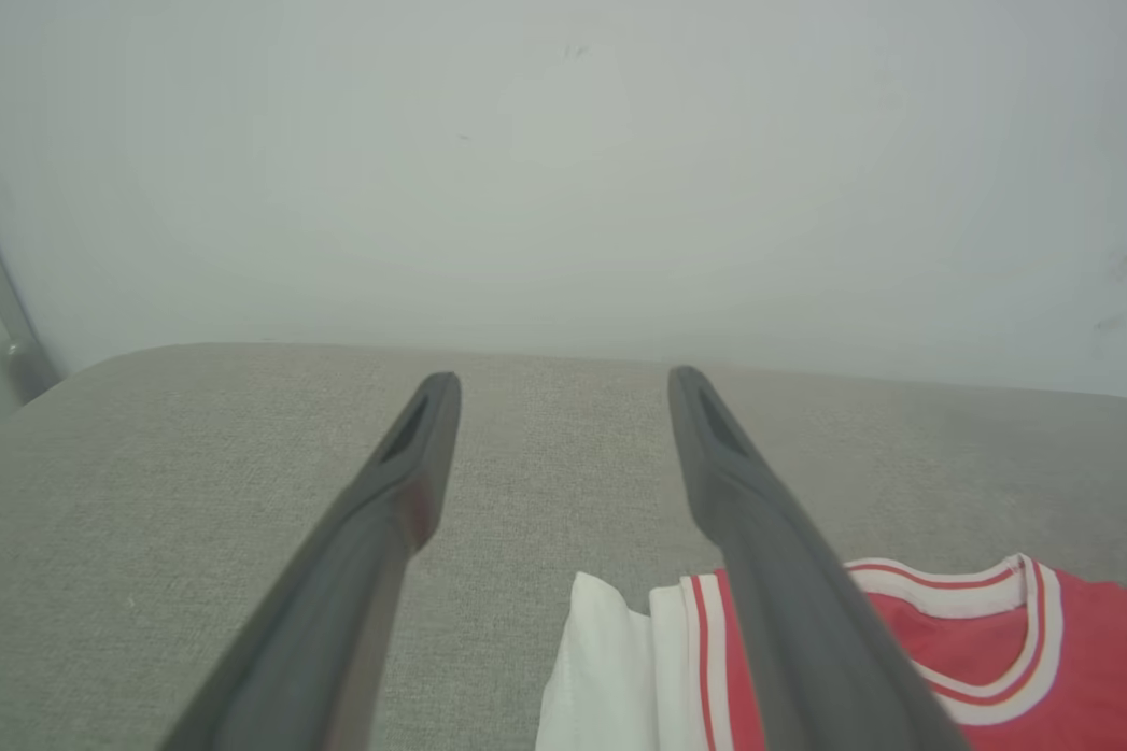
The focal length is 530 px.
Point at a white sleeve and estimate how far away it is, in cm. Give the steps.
Position in the image: (599, 711)
Edge pixels: (555, 661), (654, 661)
Span in pixels = 654 - 555 = 99 px
Real span: about 4.4 cm
Distance = focal length * real span / span in pixels = 530 * 4.4 / 99 = 23.6 cm
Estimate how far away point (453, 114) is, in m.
0.54
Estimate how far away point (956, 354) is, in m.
0.69
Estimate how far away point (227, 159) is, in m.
0.55
